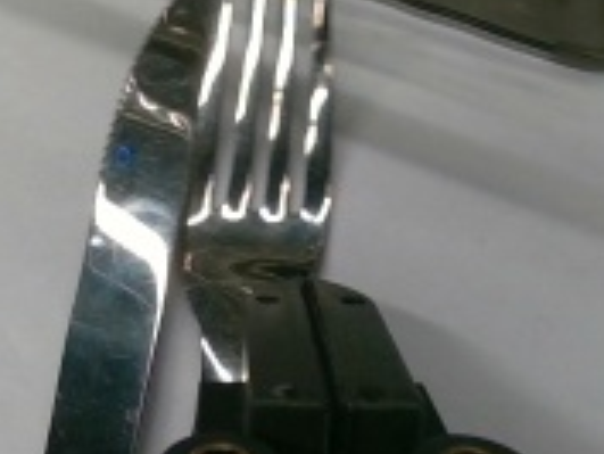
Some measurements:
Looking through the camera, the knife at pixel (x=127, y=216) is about 10.6 centimeters away.
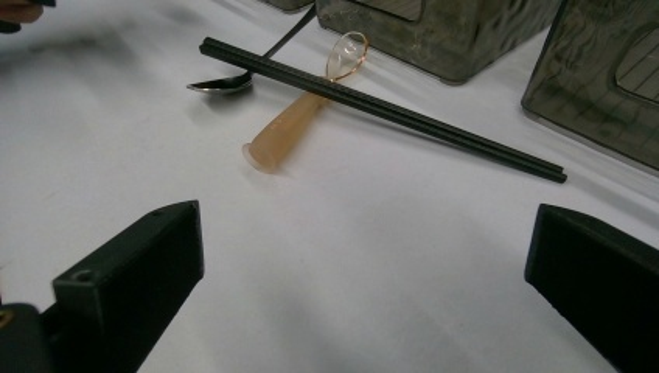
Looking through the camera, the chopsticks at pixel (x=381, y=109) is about 19.5 centimeters away.
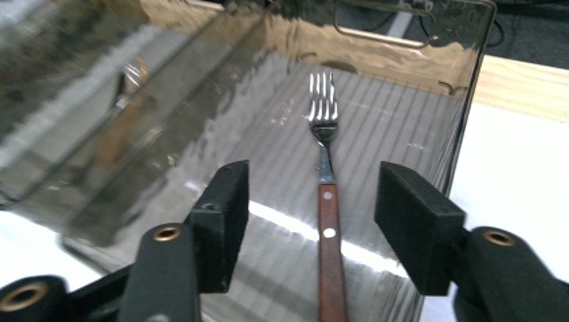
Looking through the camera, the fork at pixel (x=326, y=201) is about 20.0 centimeters away.
